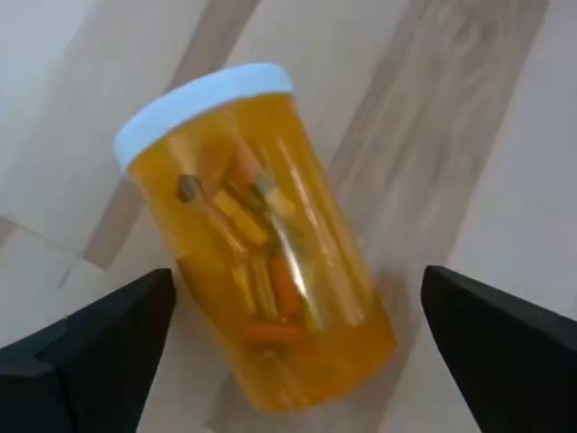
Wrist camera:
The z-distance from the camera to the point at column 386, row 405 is 112 mm.
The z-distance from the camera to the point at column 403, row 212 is 121 mm.
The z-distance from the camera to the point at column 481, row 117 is 130 mm.
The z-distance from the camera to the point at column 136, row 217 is 106 mm.
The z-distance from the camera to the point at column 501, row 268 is 125 mm.
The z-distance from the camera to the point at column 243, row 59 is 118 mm.
